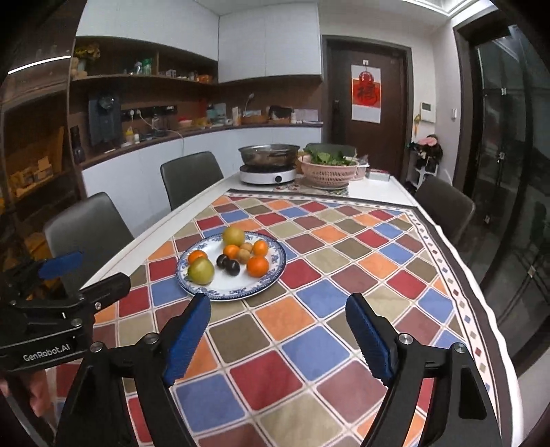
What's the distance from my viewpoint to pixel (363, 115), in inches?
About 74.1 in.

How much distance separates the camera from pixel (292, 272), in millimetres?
About 383 mm.

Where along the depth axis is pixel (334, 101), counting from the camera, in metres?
About 1.887 m.

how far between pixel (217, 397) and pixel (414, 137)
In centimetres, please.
About 243.7 cm.

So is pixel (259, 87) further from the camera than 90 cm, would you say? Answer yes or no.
Yes.

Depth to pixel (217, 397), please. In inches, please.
About 7.3 in.

